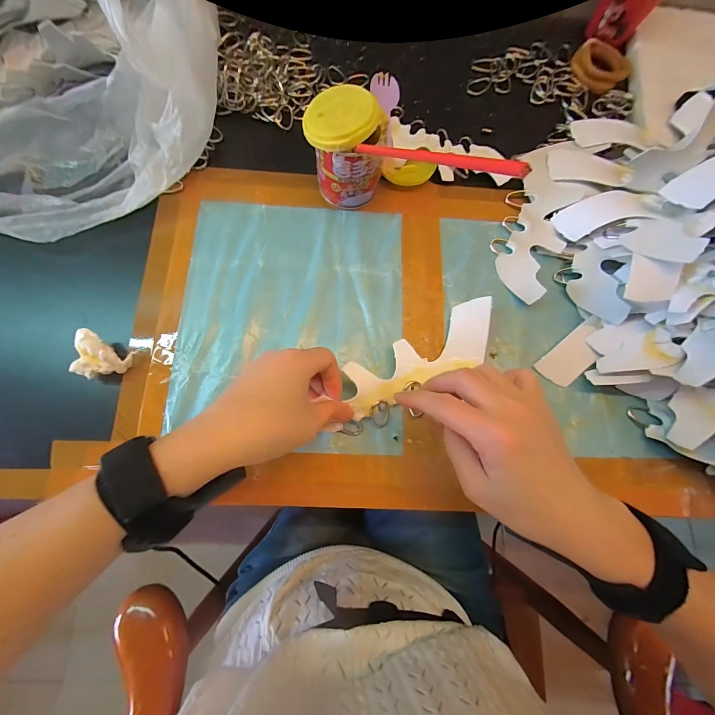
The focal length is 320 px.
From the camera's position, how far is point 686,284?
26.3 cm

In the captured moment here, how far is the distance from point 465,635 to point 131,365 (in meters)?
0.389

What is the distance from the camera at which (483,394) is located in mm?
205

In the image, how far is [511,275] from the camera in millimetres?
326

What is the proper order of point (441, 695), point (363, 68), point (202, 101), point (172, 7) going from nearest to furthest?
point (441, 695) < point (172, 7) < point (202, 101) < point (363, 68)

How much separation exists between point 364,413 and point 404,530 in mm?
221

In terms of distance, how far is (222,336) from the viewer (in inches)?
12.01

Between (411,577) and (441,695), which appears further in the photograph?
(411,577)

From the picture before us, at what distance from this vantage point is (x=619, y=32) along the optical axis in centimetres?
38.4

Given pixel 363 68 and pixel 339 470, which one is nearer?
pixel 339 470

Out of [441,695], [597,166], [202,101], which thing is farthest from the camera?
[597,166]

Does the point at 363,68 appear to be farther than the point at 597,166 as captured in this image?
Yes

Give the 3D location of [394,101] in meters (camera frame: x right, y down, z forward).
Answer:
(0.039, -0.277, 0.348)

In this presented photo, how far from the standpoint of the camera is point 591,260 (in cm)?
32.1

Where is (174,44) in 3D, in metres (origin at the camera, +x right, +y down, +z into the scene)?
(-0.149, -0.255, 0.263)

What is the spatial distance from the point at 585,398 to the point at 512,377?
128 mm

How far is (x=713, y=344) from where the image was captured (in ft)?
0.838

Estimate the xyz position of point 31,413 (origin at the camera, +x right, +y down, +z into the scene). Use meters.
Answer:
(-0.385, 0.066, 0.380)

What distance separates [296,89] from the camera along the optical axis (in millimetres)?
365

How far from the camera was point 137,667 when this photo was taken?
1.037 ft

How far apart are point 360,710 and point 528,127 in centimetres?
57.3

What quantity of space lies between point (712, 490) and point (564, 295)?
0.703 ft

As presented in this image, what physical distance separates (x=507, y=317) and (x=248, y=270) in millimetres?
263
